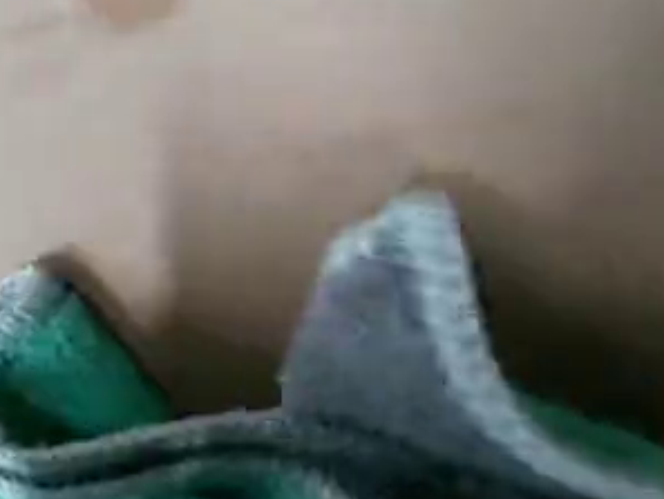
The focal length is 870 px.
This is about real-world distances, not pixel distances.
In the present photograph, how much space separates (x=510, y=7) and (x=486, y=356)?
0.112 ft

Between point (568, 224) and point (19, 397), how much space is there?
8.1cm

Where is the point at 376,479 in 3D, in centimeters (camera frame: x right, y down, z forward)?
(0.5, 2.7, 10.3)

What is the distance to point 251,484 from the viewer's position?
10.7 cm

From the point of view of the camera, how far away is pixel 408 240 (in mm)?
93

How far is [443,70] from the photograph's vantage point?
0.084 m

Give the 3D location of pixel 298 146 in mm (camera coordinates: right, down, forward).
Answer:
(-4, -11, 95)

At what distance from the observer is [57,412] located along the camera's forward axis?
0.125 meters

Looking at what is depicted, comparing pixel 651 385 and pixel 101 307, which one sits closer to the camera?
pixel 651 385

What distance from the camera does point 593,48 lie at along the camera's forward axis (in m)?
0.077

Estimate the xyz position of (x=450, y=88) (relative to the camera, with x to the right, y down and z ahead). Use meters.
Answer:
(0.011, -0.015, 0.084)

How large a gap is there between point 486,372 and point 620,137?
0.026m

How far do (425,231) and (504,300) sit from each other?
1.2 centimetres

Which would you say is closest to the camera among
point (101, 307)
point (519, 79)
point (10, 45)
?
point (519, 79)

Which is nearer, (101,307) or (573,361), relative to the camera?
(573,361)

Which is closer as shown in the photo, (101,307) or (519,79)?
(519,79)

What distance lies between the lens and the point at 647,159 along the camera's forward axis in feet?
0.266

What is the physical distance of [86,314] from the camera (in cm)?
12.4

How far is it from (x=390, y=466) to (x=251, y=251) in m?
0.031

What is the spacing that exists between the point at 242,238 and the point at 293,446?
26 mm

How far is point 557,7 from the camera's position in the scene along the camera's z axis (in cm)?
7.6

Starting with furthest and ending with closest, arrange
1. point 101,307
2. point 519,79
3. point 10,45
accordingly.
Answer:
point 101,307 > point 10,45 > point 519,79

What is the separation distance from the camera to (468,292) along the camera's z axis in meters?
0.092
